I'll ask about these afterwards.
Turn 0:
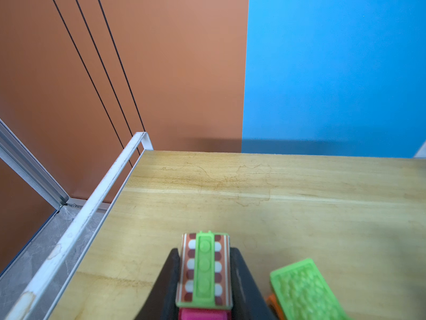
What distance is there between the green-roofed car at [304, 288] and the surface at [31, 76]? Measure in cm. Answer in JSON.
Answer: {"estimate_cm": 50.9}
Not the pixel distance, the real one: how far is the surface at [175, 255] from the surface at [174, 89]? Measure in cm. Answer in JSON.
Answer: {"estimate_cm": 26.8}
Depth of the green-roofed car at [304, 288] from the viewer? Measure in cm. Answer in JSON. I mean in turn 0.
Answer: {"estimate_cm": 8.8}
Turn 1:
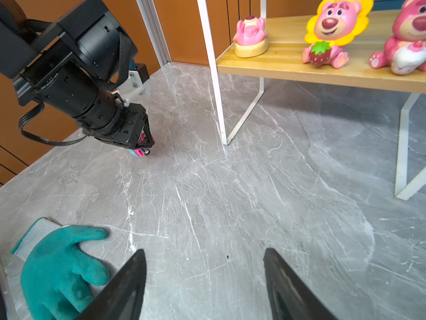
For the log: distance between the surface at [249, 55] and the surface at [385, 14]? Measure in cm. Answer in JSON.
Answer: {"estimate_cm": 20.6}
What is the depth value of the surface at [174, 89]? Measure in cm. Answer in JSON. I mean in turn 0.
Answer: {"estimate_cm": 30.0}
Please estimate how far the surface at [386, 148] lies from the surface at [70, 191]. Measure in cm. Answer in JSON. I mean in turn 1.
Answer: {"estimate_cm": 63.4}
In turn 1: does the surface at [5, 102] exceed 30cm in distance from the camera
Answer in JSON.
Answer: {"estimate": true}
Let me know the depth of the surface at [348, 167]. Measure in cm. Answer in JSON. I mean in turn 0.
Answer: {"estimate_cm": 17.7}
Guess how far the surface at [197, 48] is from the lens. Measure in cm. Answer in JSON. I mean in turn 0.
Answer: {"estimate_cm": 25.4}
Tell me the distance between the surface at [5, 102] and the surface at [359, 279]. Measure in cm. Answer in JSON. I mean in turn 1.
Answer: {"estimate_cm": 81.2}
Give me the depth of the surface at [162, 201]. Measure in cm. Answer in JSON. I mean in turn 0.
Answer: {"estimate_cm": 16.1}
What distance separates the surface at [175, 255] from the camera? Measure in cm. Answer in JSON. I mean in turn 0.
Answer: {"estimate_cm": 8.7}
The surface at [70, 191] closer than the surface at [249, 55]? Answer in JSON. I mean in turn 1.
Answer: {"estimate": false}
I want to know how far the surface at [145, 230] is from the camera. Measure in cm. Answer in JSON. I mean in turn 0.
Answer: {"estimate_cm": 14.3}
